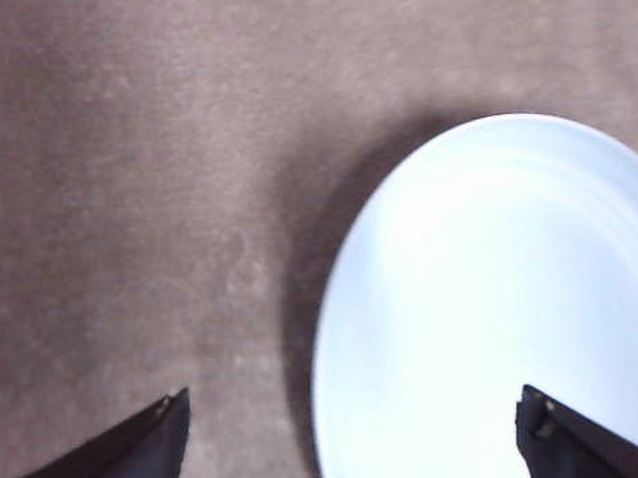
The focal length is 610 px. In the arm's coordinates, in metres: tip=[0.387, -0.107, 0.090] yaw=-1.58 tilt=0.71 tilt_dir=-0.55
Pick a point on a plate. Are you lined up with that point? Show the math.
Plate: at (526, 364)
Going straight down, the gripper lands at: (260, 417)
Gap right in the image ≈ 0.103 m
Gap up in the image ≈ 0.021 m
Image right, in the arm's axes = (cos(yaw), sin(yaw)) = (cos(-1.58), sin(-1.58)) = (-0.009, -1.000)
Image up, in the arm's axes = (-sin(yaw), cos(yaw)) = (1.000, -0.009)
Move = gap right × image right + gap up × image up = 0.103 × (-0.009, -1.000) + 0.021 × (1.000, -0.009) = (0.020, -0.103) m
Goal = tip + move = (0.387, -0.107) + (0.020, -0.103) = (0.407, -0.210) m
Distance to move = √(0.020² + (-0.103)²) = 0.105 m
Lined up (within 0.02 m)? 0.105 ≥ 0.02, so no
